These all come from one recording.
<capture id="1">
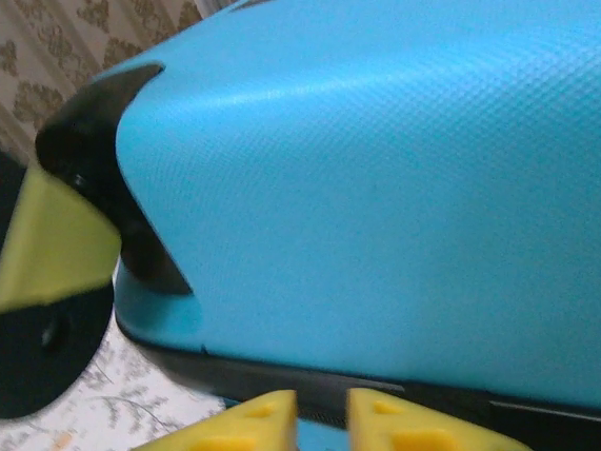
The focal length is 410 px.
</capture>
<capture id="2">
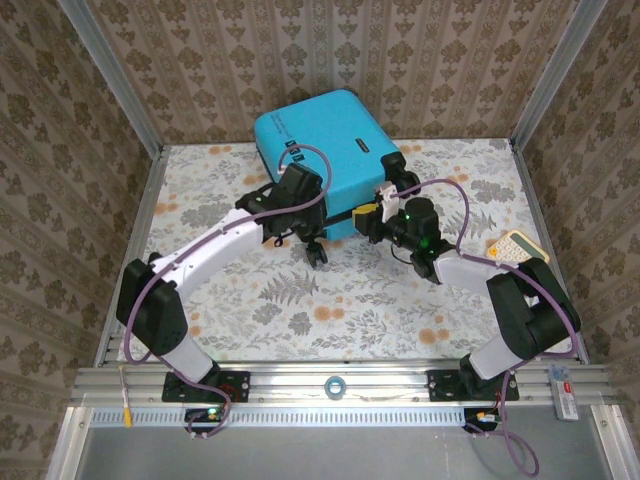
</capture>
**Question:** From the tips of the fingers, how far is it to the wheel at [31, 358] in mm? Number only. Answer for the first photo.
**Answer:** 80

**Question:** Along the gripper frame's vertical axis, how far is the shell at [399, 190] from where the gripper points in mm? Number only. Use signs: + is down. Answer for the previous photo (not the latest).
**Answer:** -50

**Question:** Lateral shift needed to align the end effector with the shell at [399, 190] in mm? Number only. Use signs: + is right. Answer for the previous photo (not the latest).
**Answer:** 14

